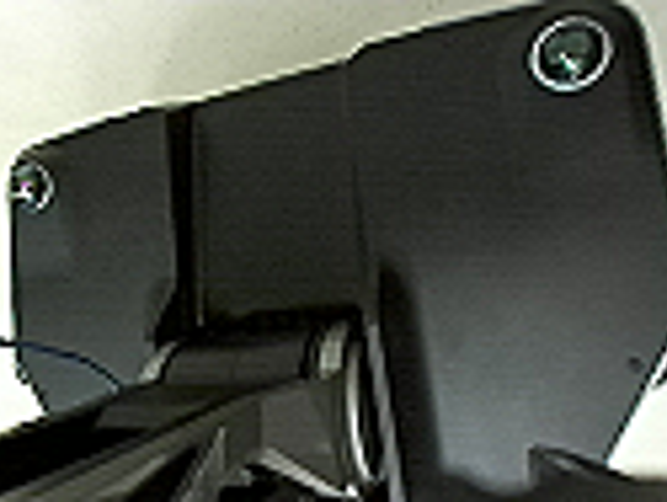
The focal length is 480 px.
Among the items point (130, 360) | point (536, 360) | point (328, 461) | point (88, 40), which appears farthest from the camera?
point (88, 40)

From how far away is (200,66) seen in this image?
774 millimetres

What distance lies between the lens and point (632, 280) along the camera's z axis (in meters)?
0.37

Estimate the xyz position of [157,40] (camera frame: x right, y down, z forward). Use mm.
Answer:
(-292, -351, 790)

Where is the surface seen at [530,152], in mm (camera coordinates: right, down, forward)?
(156, -78, 389)

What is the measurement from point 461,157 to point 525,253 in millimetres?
93

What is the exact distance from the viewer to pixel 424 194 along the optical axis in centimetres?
40.5

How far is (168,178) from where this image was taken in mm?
486

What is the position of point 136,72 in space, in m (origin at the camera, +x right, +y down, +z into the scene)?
(-0.334, -0.304, 0.804)

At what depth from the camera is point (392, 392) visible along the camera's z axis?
39.9 cm

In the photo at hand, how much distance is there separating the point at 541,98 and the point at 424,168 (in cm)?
10.3

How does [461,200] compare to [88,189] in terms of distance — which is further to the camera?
[88,189]

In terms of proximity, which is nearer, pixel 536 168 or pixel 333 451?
pixel 333 451

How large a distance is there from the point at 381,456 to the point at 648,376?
8.14 inches

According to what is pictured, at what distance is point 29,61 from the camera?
860mm

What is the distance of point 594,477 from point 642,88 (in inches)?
13.84

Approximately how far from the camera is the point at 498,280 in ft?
1.29

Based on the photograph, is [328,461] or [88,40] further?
[88,40]

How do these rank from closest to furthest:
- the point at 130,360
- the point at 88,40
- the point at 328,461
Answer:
the point at 328,461 < the point at 130,360 < the point at 88,40

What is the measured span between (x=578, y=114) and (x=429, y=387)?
244mm

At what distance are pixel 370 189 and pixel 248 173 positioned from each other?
0.500ft

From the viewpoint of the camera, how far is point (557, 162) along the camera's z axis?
384mm

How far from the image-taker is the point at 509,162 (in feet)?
1.29
